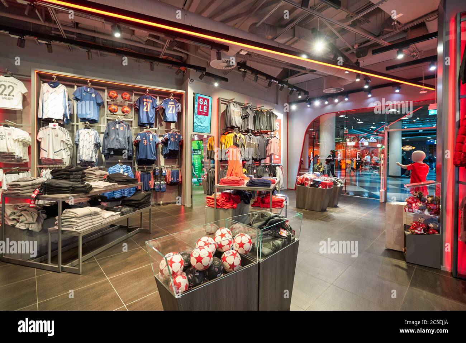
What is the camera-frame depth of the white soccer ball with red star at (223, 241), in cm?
138.6
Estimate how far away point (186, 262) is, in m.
1.27
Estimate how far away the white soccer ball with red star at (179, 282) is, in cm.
108.9
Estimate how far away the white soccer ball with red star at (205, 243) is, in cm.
135.4
